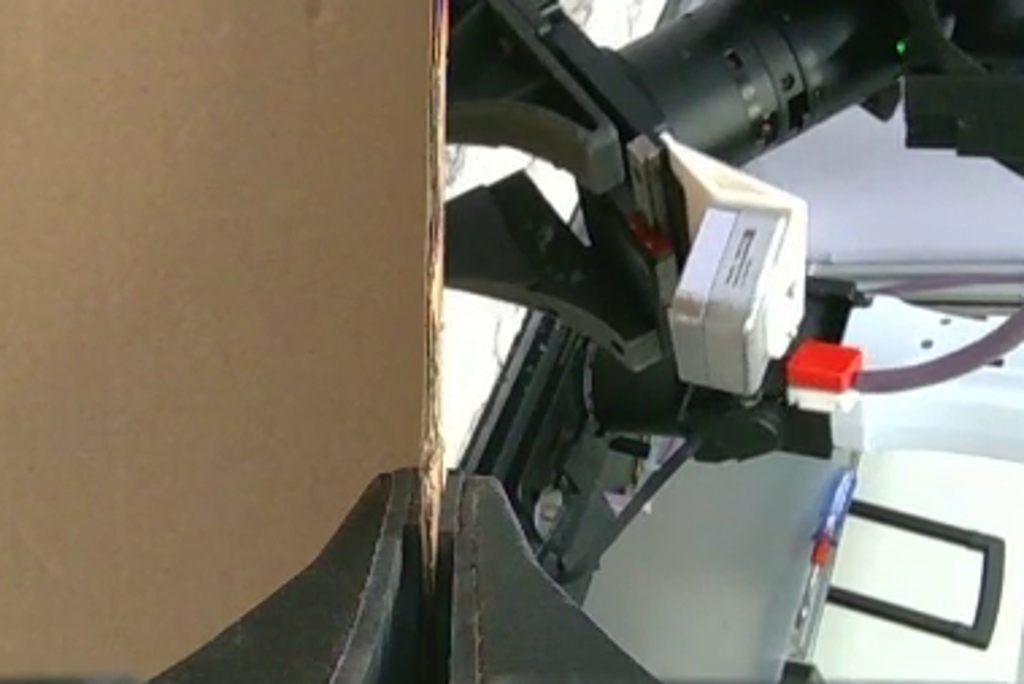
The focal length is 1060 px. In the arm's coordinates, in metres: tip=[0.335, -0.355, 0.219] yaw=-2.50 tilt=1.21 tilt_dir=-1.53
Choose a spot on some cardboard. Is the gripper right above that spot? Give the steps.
Cardboard: pixel (25, 95)
Spot straight below the gripper: (215, 478)
Error right in the picture ≈ -0.018 m
Error up in the picture ≈ 0.063 m
Picture right, in the arm's axes = (cos(yaw), sin(yaw)) = (cos(-2.50), sin(-2.50)) = (-0.801, -0.598)
Picture up, in the arm's axes = (-sin(yaw), cos(yaw)) = (0.598, -0.801)
Move = error right * picture right + error up * picture up = -0.018 * (-0.801, -0.598) + 0.063 * (0.598, -0.801) = (0.052, -0.040) m
New position = tip + move = (0.335, -0.355) + (0.052, -0.040) = (0.387, -0.395) m
Distance to move = sqrt(0.052^2 + (-0.040)^2) = 0.066 m
Lined up (within 0.02 m)? 0.066 >= 0.02, so no
